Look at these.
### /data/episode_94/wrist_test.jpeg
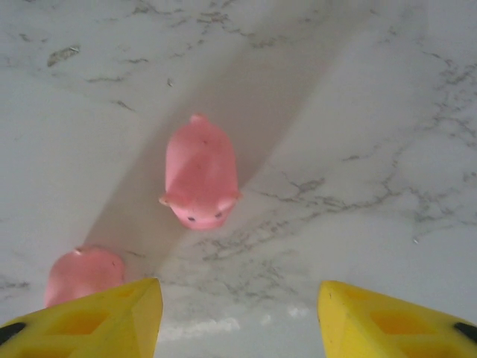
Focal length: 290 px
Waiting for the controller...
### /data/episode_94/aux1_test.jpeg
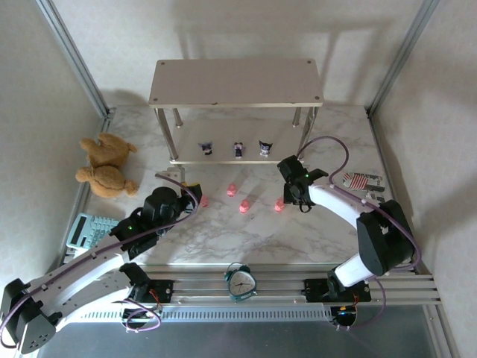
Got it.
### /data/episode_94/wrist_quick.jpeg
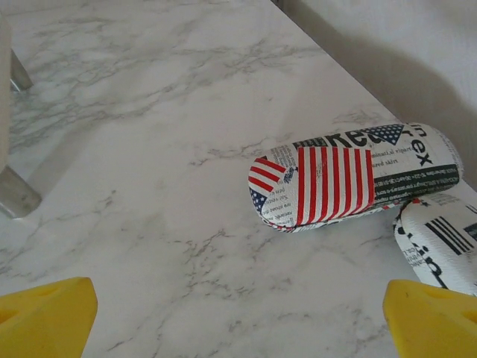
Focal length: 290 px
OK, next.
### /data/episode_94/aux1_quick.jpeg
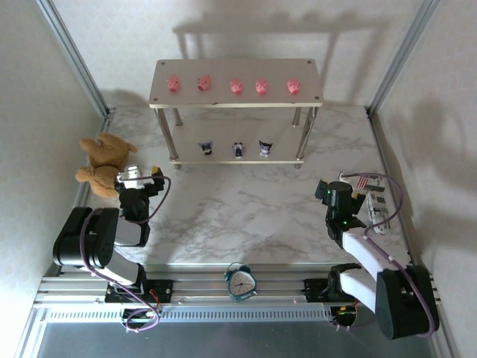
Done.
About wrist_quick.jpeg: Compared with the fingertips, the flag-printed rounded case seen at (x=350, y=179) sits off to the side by 2.9 inches to the right.
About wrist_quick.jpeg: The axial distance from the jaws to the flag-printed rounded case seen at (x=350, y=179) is 4.4 inches.
